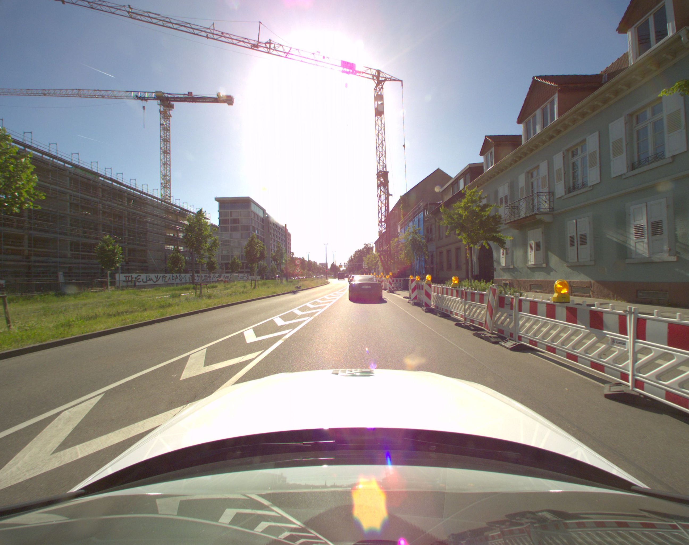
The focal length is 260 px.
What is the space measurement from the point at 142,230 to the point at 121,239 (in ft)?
13.4

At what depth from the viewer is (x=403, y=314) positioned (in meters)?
9.68

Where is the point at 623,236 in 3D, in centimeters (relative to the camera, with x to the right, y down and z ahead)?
(1085, -135, 1021)

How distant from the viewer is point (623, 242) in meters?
10.2

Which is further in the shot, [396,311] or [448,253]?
[448,253]

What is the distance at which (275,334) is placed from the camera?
6626 millimetres

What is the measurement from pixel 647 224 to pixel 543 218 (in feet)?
14.4

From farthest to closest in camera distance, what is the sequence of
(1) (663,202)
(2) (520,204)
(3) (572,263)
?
(2) (520,204) > (3) (572,263) > (1) (663,202)

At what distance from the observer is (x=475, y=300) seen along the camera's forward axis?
696cm

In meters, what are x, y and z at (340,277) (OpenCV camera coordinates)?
(-2.58, 1.85, 76.38)

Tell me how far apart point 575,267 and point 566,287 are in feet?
3.57

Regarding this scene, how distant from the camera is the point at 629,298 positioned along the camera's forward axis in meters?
10.0

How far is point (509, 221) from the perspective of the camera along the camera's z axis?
1581 centimetres

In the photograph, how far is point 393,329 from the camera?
6863mm

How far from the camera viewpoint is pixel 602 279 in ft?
36.3

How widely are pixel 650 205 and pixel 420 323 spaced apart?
31.4 feet

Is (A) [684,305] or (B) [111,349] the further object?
(A) [684,305]

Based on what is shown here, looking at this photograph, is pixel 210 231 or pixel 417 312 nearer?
pixel 417 312

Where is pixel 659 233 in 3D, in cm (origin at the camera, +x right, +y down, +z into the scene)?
(1086, -130, 902)

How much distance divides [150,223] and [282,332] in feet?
219

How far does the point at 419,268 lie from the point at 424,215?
25.8ft

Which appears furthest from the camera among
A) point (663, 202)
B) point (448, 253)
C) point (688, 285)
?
point (448, 253)

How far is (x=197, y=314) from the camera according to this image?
10.0m
